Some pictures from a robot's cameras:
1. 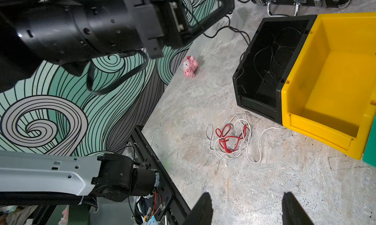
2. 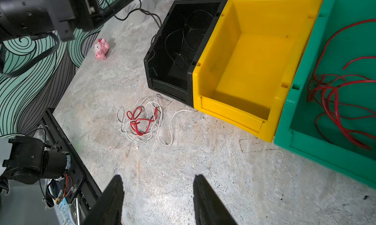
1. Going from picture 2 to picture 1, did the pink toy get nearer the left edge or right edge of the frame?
right edge
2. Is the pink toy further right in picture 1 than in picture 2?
yes
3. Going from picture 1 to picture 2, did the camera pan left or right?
right
